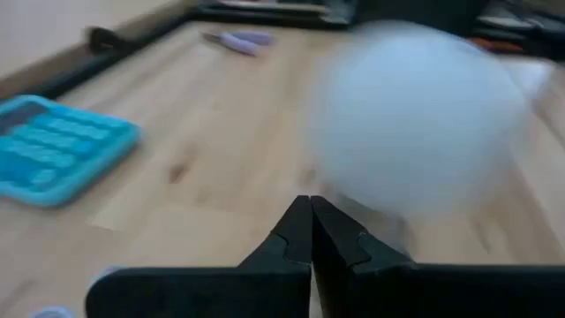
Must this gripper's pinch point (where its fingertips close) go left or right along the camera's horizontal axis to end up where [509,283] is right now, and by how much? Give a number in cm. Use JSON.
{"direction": "right", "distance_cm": 1.9}

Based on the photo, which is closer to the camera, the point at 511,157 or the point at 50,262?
the point at 50,262

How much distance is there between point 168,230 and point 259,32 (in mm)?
459

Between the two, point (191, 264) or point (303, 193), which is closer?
point (191, 264)

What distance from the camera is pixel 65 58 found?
1.496ft

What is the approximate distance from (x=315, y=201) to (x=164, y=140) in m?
0.246

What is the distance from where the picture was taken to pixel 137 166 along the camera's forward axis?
0.269m

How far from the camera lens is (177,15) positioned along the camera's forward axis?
0.589 m

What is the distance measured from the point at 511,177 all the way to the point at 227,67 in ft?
1.250

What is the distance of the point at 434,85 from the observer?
0.096 m

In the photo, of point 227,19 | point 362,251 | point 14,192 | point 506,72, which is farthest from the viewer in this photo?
point 227,19

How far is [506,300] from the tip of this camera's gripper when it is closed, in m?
0.075

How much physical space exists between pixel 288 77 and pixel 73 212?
0.303 metres

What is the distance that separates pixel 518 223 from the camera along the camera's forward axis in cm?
22.4

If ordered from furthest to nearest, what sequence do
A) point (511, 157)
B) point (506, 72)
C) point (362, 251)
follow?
1. point (506, 72)
2. point (511, 157)
3. point (362, 251)

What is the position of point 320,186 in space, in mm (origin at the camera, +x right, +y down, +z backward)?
(32, 22, -253)

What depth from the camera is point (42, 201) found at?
21.6cm

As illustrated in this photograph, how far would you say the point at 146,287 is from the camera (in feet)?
0.115

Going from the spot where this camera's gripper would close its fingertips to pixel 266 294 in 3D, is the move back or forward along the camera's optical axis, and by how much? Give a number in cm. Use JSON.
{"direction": "back", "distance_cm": 7.4}

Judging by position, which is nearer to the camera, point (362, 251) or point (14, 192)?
point (362, 251)

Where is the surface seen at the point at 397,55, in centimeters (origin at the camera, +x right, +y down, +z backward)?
(3.9, -3.7, -9.7)

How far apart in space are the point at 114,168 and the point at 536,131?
44.9 cm

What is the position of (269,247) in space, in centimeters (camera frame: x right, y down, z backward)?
(-0.3, 2.0, -6.6)

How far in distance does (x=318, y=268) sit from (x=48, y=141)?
280 mm

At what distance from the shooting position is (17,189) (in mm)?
219

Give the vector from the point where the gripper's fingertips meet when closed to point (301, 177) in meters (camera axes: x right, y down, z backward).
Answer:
(0.005, -0.005, -0.151)

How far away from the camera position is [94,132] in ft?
0.858
